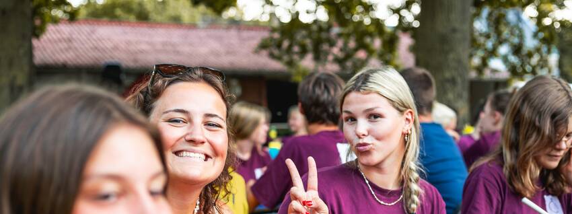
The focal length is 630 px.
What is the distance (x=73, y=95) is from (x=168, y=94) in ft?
4.09

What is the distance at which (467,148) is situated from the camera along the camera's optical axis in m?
6.02

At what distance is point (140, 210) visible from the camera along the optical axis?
4.07ft

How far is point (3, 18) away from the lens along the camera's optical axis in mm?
7469

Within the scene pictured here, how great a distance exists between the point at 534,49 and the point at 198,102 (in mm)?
13491

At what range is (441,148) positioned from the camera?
13.9ft

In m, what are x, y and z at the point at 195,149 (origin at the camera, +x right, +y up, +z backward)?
(-0.34, -0.16, -2.37)

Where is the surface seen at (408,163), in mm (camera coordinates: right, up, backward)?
(583, -268, -2990)

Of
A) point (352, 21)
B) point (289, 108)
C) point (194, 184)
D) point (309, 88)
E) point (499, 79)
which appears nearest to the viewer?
point (194, 184)

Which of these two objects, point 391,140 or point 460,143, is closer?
point 391,140

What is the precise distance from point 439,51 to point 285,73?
48.6 feet

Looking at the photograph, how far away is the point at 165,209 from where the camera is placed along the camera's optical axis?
4.43 feet

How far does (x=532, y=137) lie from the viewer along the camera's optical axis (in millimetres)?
3266

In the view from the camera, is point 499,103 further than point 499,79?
No

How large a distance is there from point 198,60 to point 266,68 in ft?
9.53

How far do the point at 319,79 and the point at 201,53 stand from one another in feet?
71.8

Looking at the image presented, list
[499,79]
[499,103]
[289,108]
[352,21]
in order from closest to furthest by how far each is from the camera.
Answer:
[499,103], [289,108], [352,21], [499,79]

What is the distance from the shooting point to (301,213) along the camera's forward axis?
238 centimetres

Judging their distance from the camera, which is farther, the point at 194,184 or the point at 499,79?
the point at 499,79

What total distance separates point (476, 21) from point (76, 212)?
14.2m

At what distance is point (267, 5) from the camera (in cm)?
1204

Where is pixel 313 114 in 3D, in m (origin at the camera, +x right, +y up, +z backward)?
(0.19, -0.05, -4.37)

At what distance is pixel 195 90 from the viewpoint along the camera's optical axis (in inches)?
96.8
